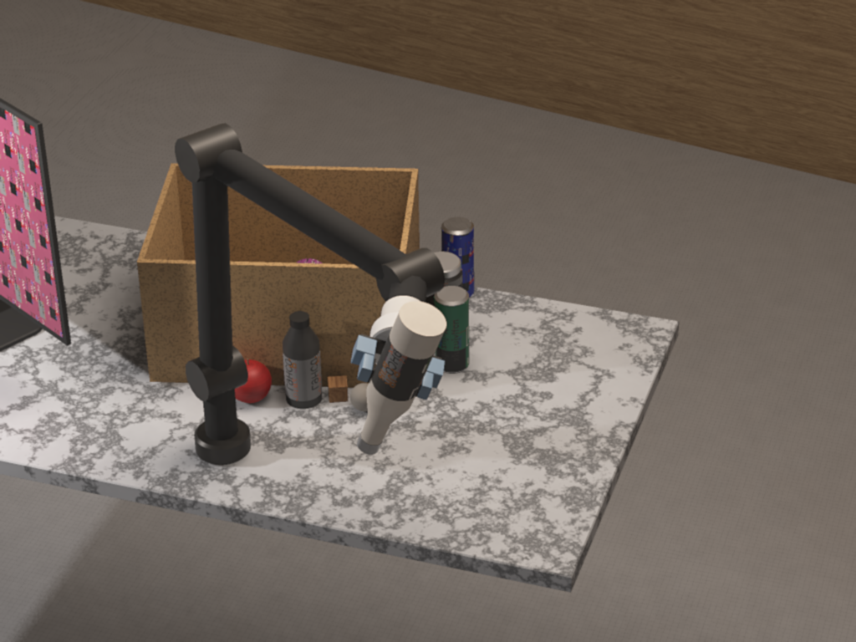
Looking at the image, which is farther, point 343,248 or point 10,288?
point 10,288

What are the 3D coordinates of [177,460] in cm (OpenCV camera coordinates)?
(-36.9, 20.5, 309.4)

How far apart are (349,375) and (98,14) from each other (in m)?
3.586

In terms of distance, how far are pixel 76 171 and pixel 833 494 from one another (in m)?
2.329

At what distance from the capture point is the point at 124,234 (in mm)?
3628

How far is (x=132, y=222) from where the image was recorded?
5.489 meters

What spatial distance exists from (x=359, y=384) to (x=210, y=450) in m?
0.258

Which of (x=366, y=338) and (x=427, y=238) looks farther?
(x=427, y=238)

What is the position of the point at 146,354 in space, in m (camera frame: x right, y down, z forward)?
(-0.446, 0.054, 3.322)

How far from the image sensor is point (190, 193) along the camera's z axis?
3.406 meters

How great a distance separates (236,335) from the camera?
3.200 m

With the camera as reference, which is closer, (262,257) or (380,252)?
(380,252)

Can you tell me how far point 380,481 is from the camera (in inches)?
119.91

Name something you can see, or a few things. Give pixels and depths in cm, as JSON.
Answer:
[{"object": "can", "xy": [456, 328], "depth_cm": 321.6}, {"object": "block", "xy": [338, 389], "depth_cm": 319.4}]

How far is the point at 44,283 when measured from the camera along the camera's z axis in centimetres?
312.9

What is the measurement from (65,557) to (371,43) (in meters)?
2.284

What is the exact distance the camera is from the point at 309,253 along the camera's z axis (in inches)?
135.98

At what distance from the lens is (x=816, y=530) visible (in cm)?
440.7
